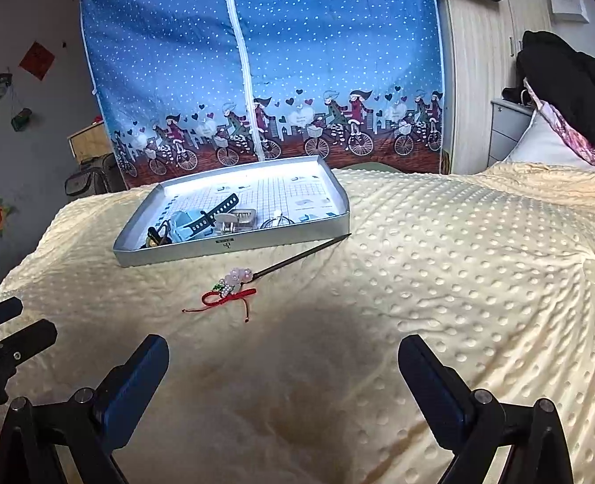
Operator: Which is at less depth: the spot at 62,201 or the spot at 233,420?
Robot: spot at 233,420
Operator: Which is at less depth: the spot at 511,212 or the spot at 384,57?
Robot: spot at 511,212
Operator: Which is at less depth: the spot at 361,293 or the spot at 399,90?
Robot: spot at 361,293
